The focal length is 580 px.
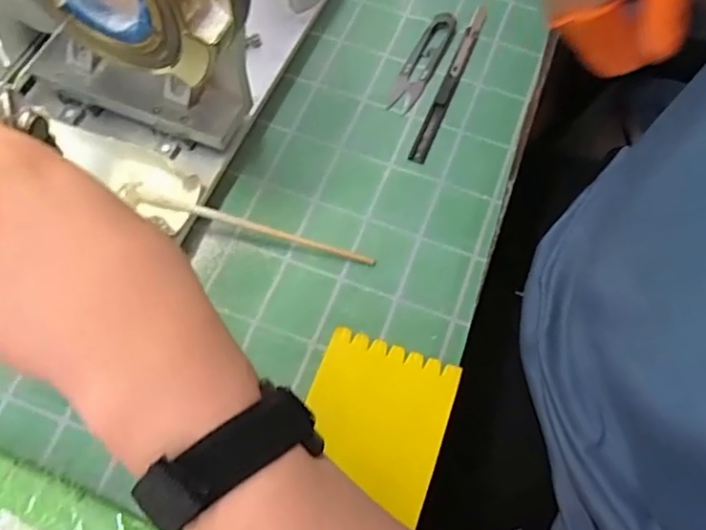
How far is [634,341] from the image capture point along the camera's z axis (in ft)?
1.064

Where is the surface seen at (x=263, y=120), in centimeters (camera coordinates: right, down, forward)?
(-6.5, -10.5, 42.4)

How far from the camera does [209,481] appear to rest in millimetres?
194

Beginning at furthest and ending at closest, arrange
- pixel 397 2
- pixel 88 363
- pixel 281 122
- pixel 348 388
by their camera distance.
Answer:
pixel 397 2 > pixel 281 122 > pixel 348 388 > pixel 88 363

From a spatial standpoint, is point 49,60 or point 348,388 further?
point 49,60

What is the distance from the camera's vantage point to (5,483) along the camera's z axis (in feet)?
1.009

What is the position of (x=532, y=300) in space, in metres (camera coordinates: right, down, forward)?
(0.141, 0.028, 0.448)

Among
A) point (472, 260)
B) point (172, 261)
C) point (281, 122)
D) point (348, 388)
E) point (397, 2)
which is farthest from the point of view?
point (397, 2)

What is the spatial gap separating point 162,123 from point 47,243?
0.618ft

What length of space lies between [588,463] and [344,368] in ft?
0.629

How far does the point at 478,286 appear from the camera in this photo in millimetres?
372

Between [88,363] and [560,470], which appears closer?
[88,363]

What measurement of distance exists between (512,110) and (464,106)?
1.45 inches

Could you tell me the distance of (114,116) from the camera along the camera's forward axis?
1.295ft

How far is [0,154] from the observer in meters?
0.229

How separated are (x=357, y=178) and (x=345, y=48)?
0.118m

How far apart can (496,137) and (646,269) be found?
0.503 feet

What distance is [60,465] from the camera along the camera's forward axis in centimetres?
31.9

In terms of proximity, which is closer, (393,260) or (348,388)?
(348,388)

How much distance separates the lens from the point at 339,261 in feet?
1.245

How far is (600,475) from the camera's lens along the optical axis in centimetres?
38.1

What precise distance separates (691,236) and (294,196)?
0.242 metres

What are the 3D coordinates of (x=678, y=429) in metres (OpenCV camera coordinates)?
(0.168, 0.085, 0.290)
